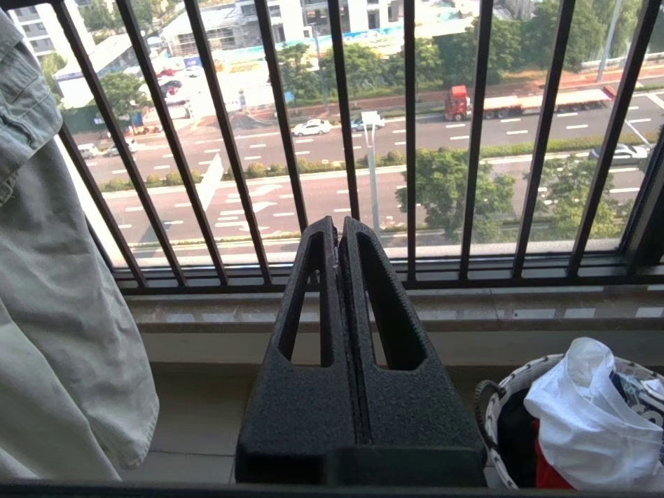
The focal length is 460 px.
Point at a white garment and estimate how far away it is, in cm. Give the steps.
Pixel: (599, 440)
Opposite edges: (547, 462), (630, 408)
Span in pixels = sqrt((630 - 547)^2 + (462 - 408)^2) = 99 px
Real span: about 14.1 cm
Distance from the camera = focal length * real span / span in pixels = 460 * 14.1 / 99 = 65.5 cm
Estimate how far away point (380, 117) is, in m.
0.842
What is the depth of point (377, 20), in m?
0.737
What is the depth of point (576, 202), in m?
0.958
